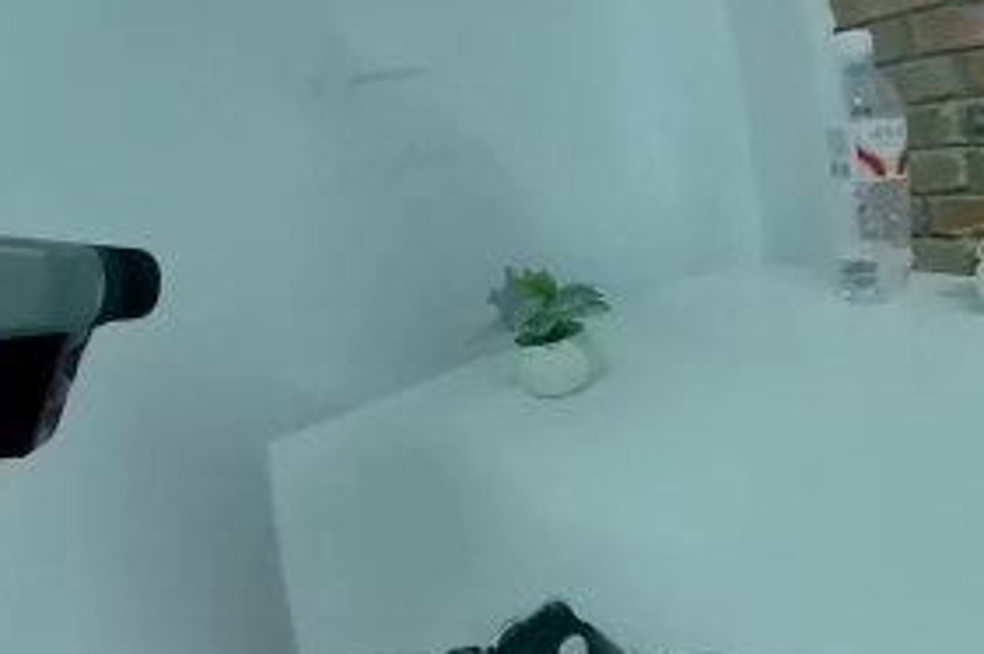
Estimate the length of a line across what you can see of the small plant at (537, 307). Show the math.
True size ≈ 8.0 cm
Edge pixels: (495, 307), (607, 307)
Size in the image = 607 - 495 = 112 px
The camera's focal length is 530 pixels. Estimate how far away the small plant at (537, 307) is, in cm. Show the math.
Depth = focal length * true size / size in the image = 530 * 8.0 / 112 = 37.9 cm
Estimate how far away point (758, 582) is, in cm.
18.5
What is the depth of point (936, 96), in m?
0.521
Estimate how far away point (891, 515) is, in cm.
19.5
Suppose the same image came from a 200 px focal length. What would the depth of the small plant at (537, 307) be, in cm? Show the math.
Depth = focal length * true size / size in the image = 200 * 8.0 / 112 = 14.3 cm
